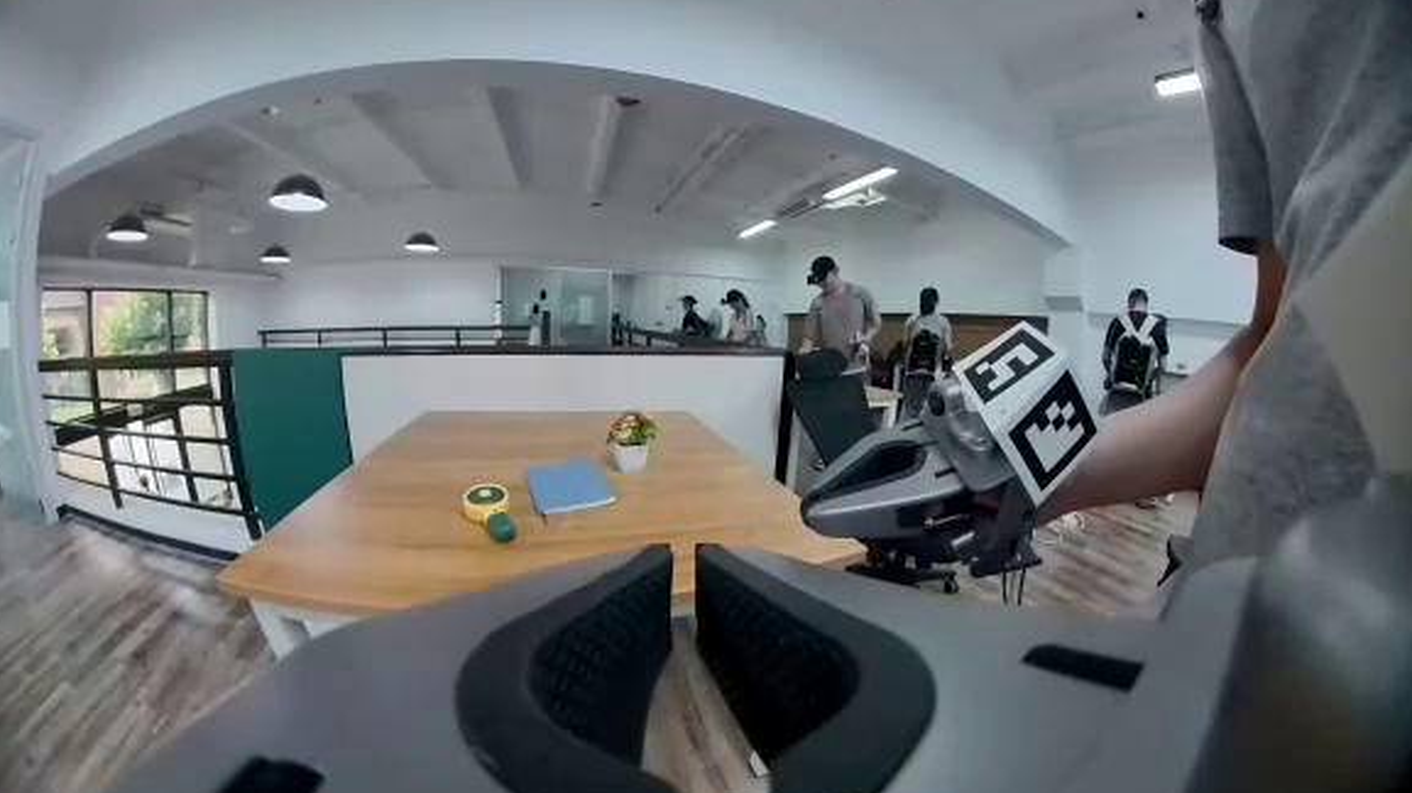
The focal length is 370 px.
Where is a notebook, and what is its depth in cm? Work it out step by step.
Location: (568, 485)
Edges: (531, 492), (606, 480)
Size in the image = √((606 - 531)² + (492 - 480)²) = 76 px
Physical size ≈ 15.7 cm
Distance from the camera = focal length × physical size / size in the image = 370 × 15.7 / 76 = 76.4 cm
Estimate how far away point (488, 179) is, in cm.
546.0
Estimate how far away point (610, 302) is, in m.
6.469
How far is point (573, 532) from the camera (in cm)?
57.6
